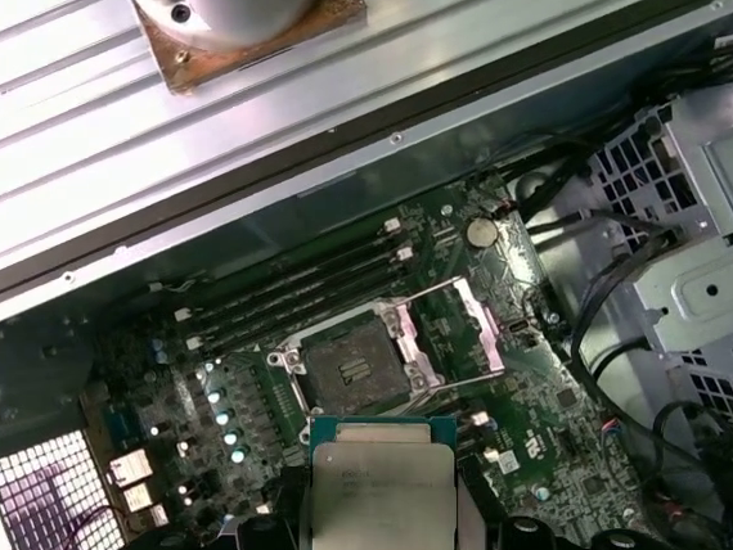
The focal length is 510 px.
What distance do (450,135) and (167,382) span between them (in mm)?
244

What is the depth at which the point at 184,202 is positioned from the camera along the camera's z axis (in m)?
0.20

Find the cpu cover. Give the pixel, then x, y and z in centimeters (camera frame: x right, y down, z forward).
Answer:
(467, 328), at (6.7, 3.6, 34.1)

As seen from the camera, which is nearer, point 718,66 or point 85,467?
point 718,66

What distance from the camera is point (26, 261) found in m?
0.19

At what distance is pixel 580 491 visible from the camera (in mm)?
332

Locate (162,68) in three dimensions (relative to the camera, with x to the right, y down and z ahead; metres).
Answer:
(-0.147, -0.149, 0.366)

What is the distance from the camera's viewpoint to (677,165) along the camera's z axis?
0.28 m

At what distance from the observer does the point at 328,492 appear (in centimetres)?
14.9

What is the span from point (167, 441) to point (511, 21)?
1.263ft

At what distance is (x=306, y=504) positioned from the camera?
0.14 metres

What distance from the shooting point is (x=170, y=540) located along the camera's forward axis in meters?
0.10

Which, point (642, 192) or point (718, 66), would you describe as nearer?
point (718, 66)

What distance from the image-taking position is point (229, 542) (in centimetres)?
10.8

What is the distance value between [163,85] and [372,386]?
10.52 inches

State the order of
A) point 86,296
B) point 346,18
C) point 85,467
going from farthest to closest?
point 346,18
point 85,467
point 86,296

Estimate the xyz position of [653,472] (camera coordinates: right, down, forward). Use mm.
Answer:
(189, 130, 334)

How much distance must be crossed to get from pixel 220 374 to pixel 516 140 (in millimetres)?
242
